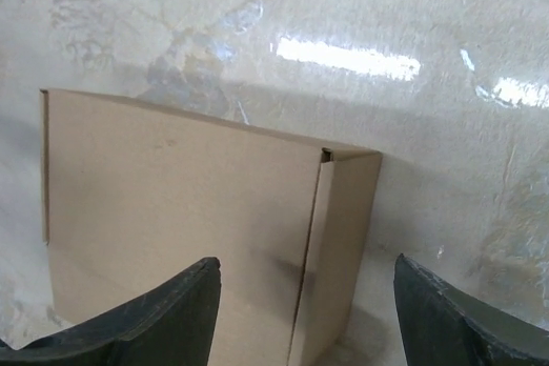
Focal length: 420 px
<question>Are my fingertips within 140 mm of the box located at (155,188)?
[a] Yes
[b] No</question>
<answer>[a] Yes</answer>
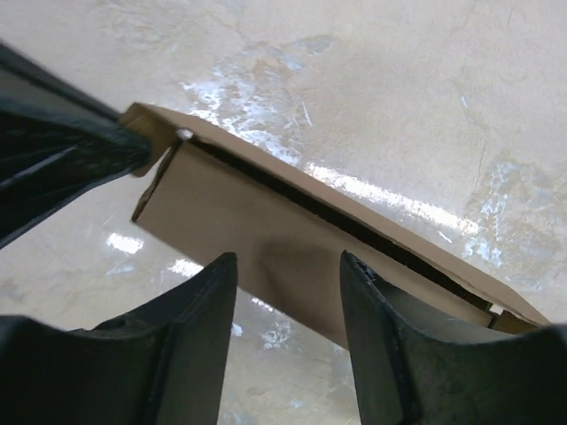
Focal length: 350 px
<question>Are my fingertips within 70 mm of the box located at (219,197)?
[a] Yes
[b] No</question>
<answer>[a] Yes</answer>
